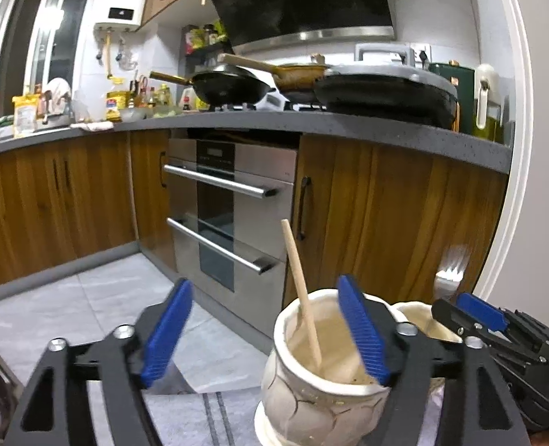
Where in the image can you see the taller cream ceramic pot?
[307, 396]

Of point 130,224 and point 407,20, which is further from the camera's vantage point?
point 130,224

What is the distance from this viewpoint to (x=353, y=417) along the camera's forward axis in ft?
0.344

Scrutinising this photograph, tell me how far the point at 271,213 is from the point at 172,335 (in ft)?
1.857

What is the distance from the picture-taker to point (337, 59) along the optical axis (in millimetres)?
940

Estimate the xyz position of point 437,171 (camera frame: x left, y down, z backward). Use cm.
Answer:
(-28.9, -8.9, -37.5)

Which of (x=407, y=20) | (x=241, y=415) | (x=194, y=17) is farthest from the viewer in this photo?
(x=194, y=17)

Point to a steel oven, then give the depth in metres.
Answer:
[225,212], 0.765 metres

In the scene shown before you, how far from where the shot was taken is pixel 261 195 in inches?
23.19

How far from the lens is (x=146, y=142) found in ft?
3.363

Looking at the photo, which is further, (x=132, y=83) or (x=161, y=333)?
(x=132, y=83)

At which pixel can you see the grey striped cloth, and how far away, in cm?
(205,417), 19.1 cm

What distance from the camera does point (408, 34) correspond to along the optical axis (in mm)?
700

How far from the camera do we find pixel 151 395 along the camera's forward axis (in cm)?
20.2

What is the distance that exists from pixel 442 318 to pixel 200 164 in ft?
2.575

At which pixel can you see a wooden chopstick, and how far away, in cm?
(301,294), 15.2 cm

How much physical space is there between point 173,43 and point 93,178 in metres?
1.139

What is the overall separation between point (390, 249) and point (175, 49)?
1.876 m

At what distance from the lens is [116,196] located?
119.7 cm

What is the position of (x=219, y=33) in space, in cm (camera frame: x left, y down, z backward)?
(31.6, -112.5, -117.0)

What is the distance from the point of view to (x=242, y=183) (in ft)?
2.263
